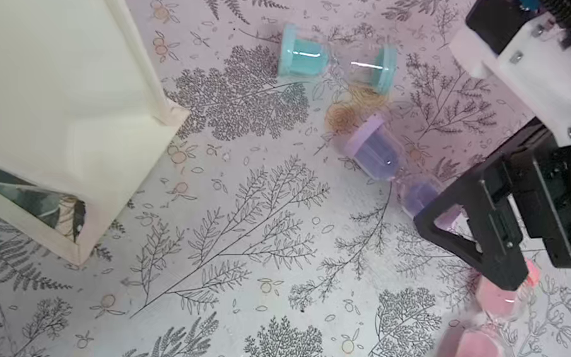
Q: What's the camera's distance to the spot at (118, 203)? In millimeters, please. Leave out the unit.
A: 312
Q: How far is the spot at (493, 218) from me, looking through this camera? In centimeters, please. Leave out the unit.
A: 21.1
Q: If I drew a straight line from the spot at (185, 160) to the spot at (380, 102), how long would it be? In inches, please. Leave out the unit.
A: 6.9
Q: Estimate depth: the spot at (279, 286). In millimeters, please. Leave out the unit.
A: 317
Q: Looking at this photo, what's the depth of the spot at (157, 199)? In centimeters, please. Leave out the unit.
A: 33.0
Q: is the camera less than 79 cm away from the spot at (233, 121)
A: Yes.
